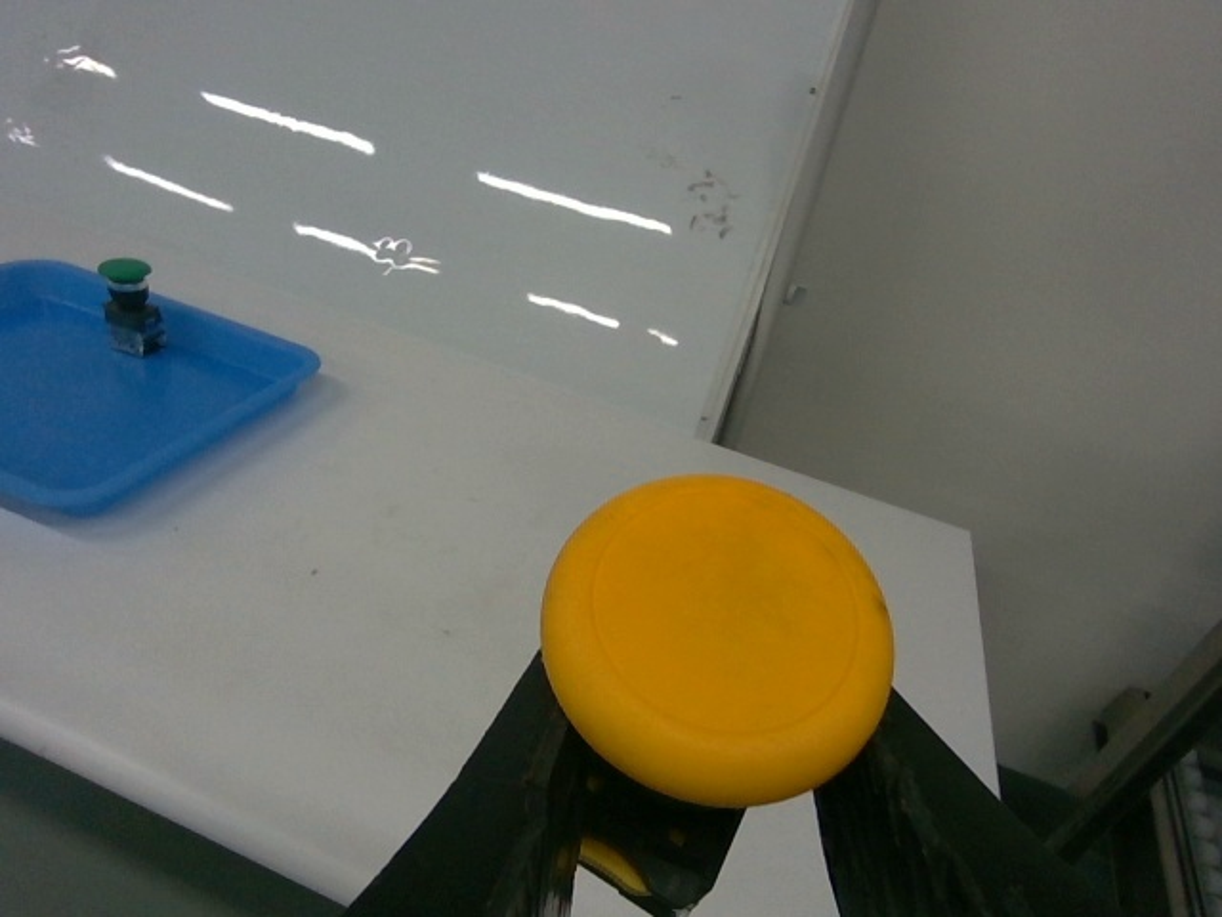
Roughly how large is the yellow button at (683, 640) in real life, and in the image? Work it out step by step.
True size ≈ 3.5 cm
Edges: (543, 640), (890, 640)
Size in the image = 890 − 543 = 347 px
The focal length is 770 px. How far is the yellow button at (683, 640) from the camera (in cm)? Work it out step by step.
Depth = focal length × true size / size in the image = 770 × 3.5 / 347 = 7.8 cm
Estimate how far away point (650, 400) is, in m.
0.766
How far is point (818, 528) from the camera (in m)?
0.084
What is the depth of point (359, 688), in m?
0.445
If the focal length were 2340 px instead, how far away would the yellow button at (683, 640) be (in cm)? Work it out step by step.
Depth = focal length × true size / size in the image = 2340 × 3.5 / 347 = 23.6 cm
